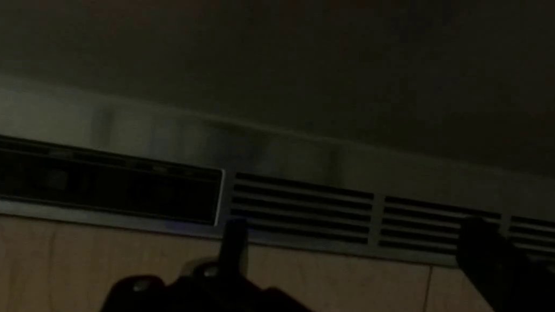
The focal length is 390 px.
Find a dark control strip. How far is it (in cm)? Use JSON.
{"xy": [97, 183], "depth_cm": 19.5}
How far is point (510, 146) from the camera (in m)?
0.210
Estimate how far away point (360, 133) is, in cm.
21.0
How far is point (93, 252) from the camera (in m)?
0.199
